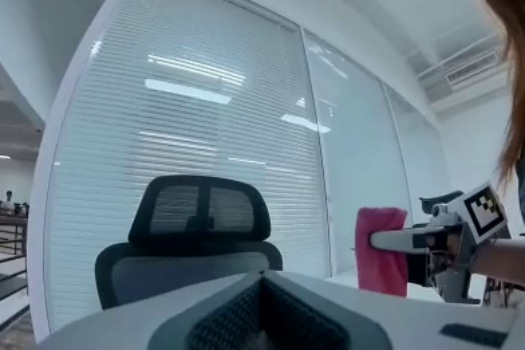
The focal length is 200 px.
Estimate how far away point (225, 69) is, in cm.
88.0
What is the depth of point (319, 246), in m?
0.86
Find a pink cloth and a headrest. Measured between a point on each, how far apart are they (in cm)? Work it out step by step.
Pink cloth: pixel (383, 272), depth ≈ 23.2 cm
Headrest: pixel (181, 208), depth ≈ 47.9 cm
Offset across the image ≈ 36.3 cm
Depth offset = 47.9 - 23.2 = 24.7 cm
Distance = √(offset across the image² + depth offset²) = √(36.3² + 24.7²) = 43.9 cm
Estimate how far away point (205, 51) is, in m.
0.85
